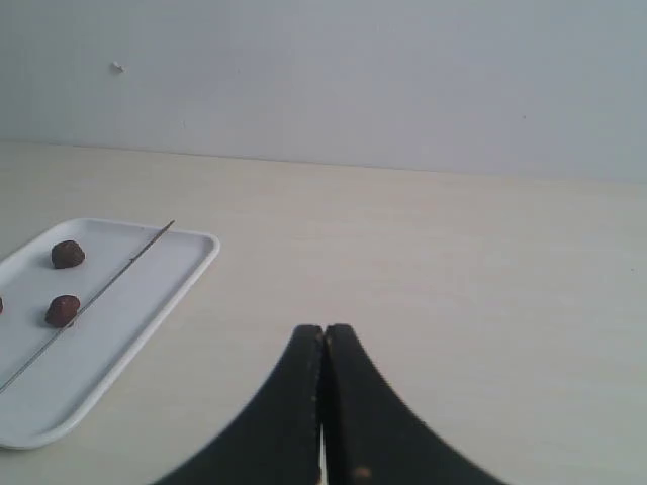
> Can you see the thin grey metal skewer?
Yes
